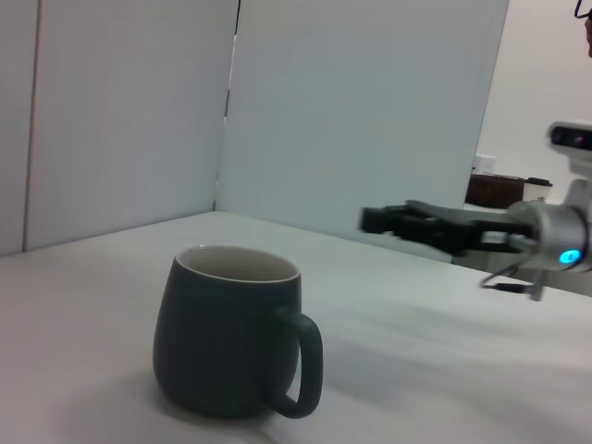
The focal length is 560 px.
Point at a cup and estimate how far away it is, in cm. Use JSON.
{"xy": [231, 327], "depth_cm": 32.6}
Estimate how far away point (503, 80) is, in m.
2.53
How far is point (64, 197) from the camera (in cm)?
62.5
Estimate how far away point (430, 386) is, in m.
0.43
